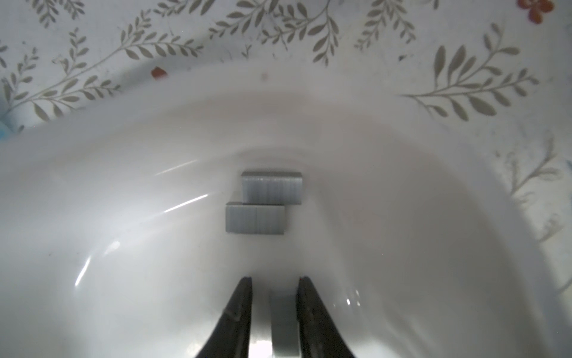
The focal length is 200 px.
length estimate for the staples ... 2.8 cm
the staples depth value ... 9.1 cm
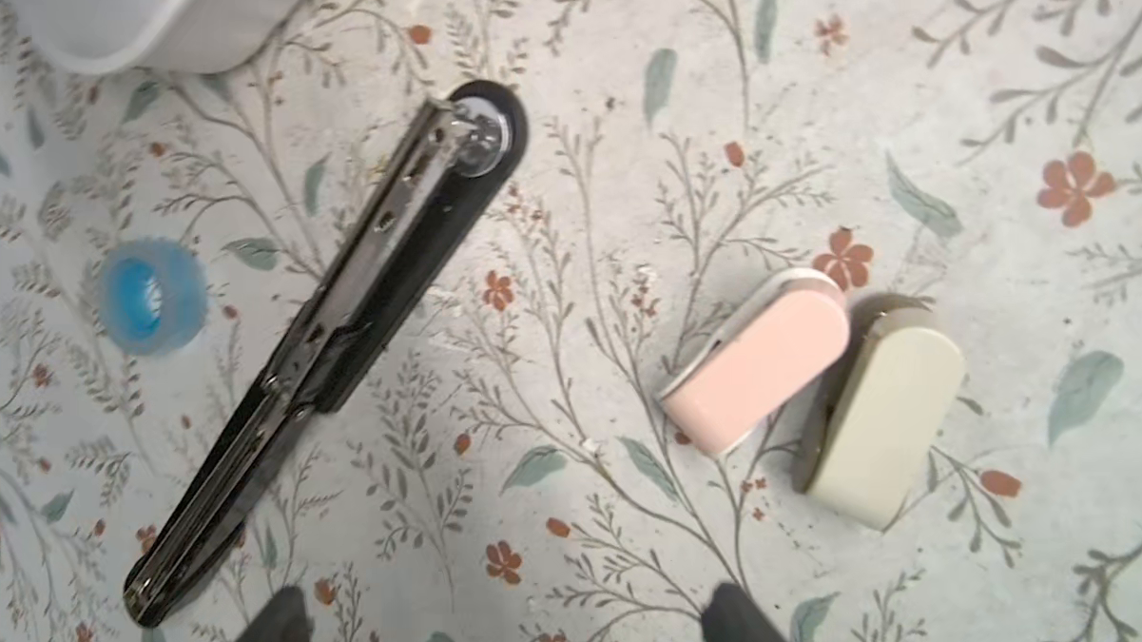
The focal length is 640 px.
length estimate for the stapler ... 28.6 cm
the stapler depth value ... 25.4 cm
